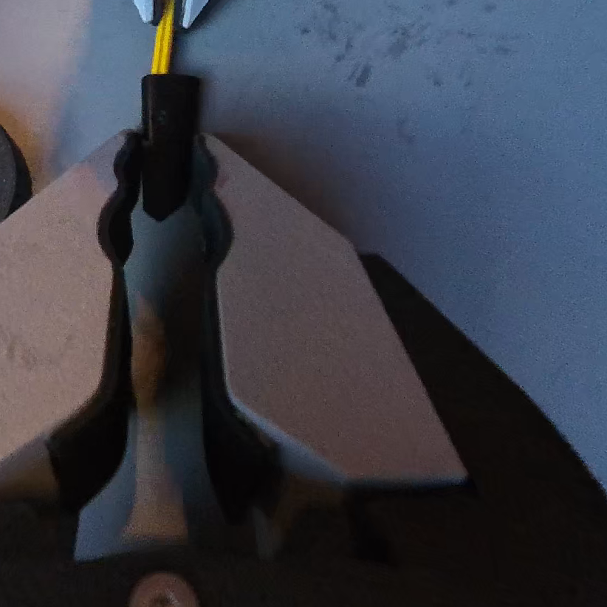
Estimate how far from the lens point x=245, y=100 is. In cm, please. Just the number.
15.2

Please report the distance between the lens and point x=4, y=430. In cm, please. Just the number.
6.6

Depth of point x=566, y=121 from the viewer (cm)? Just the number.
17.0

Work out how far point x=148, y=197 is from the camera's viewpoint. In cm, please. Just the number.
13.8

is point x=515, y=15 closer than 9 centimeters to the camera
No

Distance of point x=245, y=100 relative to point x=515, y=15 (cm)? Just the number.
7.9

